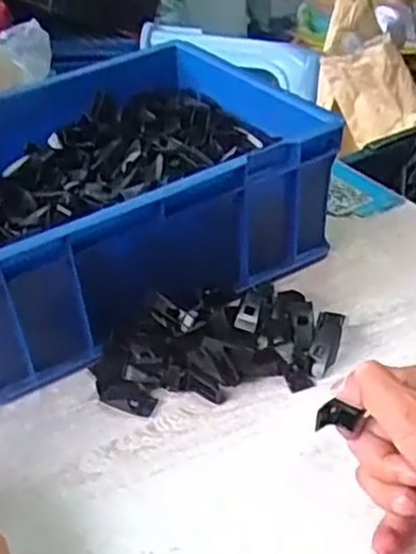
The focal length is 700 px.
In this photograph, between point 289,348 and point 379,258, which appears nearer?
point 289,348

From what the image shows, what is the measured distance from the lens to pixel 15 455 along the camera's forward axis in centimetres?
47.6

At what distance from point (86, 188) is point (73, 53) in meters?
1.667

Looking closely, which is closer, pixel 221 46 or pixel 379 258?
pixel 379 258

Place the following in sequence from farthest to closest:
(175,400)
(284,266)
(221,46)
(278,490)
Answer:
(221,46) > (284,266) > (175,400) > (278,490)

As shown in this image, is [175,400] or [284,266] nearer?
[175,400]

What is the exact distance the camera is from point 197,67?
28.16 inches

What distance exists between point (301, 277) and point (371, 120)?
3.852 ft

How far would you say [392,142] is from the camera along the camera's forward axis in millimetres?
918

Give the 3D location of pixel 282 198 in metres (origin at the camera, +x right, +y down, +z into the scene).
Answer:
(0.060, -0.063, 0.574)

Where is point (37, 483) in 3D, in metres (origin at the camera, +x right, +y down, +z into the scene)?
(-0.114, 0.139, 0.455)

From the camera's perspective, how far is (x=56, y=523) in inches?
16.78

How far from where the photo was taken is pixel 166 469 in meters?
0.457

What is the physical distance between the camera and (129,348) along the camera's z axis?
528mm

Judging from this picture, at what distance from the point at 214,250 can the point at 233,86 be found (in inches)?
7.93

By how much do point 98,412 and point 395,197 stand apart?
375 mm

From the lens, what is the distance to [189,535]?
0.416 meters

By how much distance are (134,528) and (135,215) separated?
0.210m

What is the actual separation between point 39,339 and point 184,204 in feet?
0.473

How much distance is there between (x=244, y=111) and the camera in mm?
662

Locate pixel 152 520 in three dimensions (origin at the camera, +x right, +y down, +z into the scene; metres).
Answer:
(-0.035, 0.152, 0.425)

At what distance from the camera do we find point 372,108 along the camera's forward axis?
1658 millimetres

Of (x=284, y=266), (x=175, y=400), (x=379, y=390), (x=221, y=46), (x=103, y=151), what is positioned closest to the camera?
(x=379, y=390)
